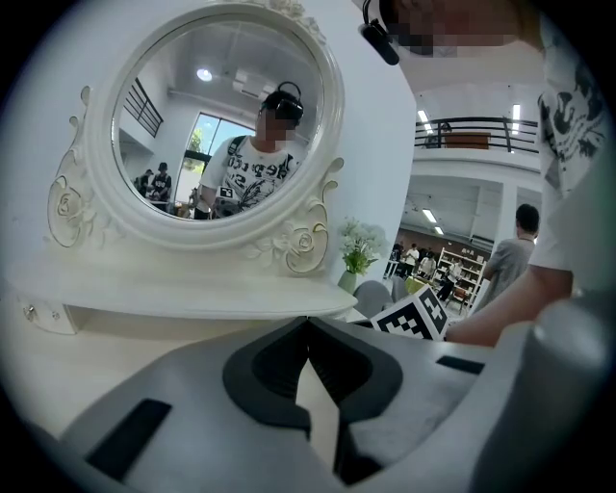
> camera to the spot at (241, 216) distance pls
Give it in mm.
260
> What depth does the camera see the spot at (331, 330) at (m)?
0.081
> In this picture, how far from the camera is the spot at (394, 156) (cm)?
54.2
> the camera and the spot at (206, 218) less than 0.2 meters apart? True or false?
false
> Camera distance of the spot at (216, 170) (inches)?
9.3
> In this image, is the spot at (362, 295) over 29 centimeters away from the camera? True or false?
true
